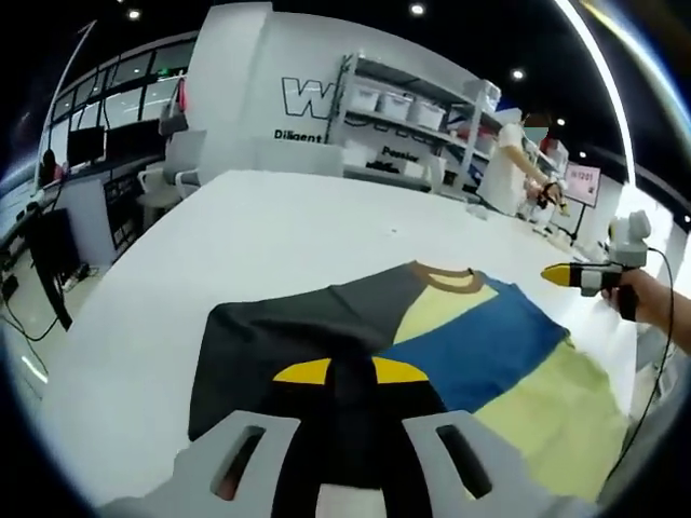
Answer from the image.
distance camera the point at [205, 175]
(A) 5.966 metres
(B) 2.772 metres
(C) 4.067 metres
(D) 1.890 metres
D
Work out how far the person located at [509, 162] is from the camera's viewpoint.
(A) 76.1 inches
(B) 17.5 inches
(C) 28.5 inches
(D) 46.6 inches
D
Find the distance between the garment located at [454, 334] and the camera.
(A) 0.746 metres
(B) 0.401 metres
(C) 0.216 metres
C
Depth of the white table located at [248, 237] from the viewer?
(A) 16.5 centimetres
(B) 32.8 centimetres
B
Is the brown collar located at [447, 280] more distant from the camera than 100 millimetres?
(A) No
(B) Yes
B
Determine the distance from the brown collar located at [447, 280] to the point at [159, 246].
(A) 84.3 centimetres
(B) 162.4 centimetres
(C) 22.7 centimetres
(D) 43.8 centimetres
D
